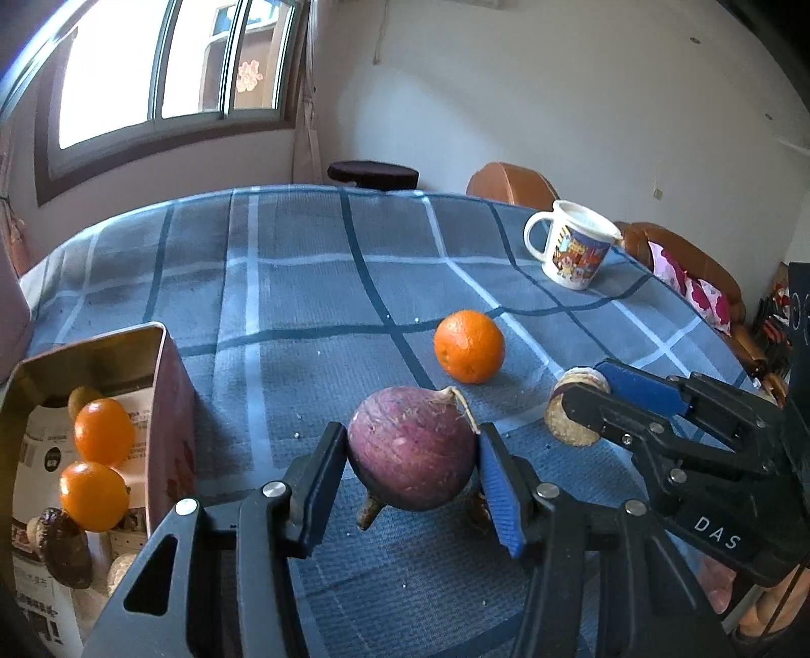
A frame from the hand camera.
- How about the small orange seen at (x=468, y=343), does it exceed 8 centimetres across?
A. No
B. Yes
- A.
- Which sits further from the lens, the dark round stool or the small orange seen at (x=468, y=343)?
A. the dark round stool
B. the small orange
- A.
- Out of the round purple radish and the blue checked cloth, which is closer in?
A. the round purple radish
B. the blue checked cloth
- A.
